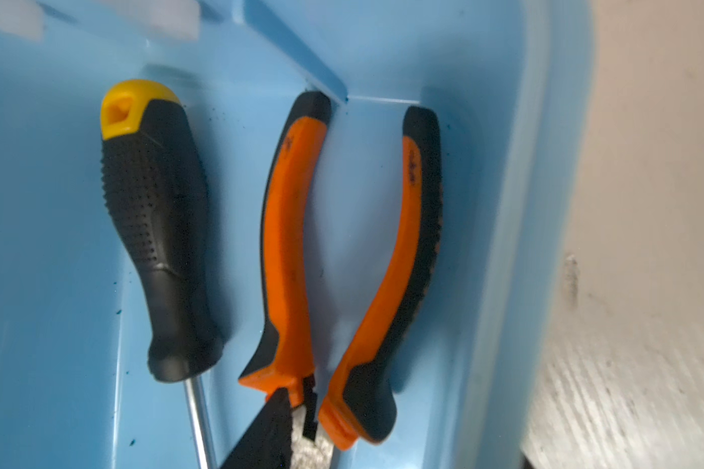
- What's the left-right separation from the fingertips to the central blue toolbox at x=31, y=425? Answer in a sentence.
- Measured left/right from the fingertips, the central blue toolbox sits 0.126 m left.
- Given the wrist camera frame, should the end effector be moved up or down to point directly at the central blue toolbox? Answer in a sentence.
- In the gripper's camera frame, the direction toward the central blue toolbox is down.
- remaining gripper advance to the central blue toolbox? Answer in a sentence.
- Along the gripper's pointing direction, the central blue toolbox lies ahead of the fingertips by 0.018 m.
